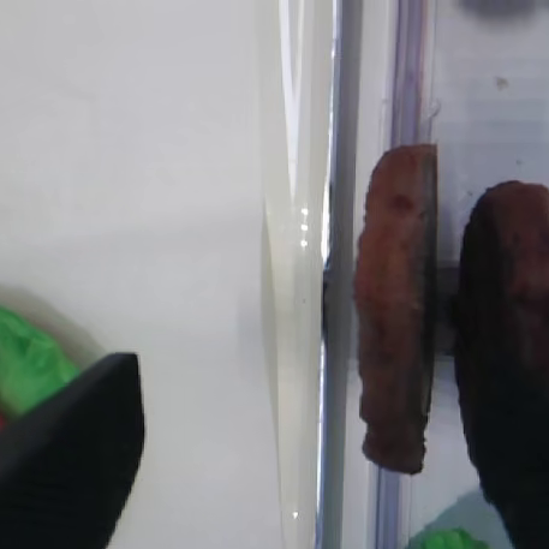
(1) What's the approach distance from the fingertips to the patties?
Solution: 1.4 centimetres forward.
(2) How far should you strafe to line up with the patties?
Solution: Probably 2.1 centimetres to the right.
